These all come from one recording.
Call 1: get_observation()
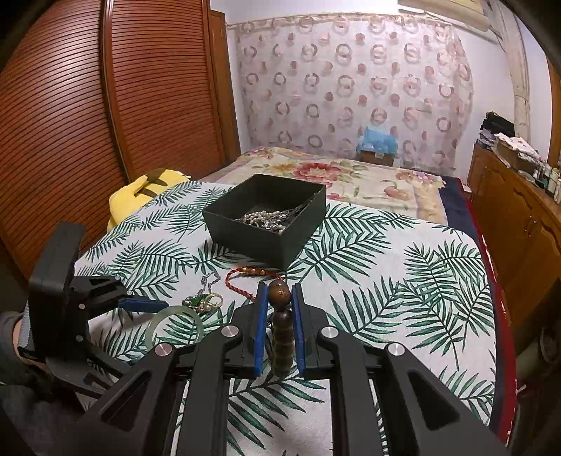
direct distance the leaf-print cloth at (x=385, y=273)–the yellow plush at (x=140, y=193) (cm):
81.2
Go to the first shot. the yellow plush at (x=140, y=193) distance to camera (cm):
67.7
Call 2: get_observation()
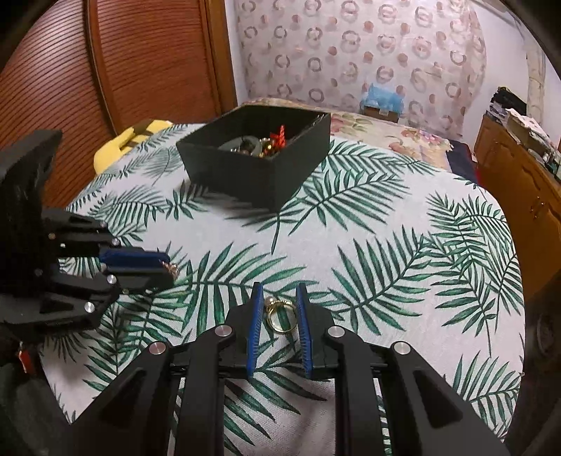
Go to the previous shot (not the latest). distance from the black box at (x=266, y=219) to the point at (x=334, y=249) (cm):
11.1
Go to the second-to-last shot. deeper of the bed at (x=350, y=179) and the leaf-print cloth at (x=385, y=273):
bed
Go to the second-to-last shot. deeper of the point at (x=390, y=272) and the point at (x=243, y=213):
point at (x=243, y=213)
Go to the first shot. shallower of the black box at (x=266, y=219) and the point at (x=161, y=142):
black box at (x=266, y=219)
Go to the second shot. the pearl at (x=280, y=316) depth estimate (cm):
13.5
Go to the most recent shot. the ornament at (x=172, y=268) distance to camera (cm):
15.4
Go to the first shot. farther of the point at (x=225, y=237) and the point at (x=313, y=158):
point at (x=313, y=158)
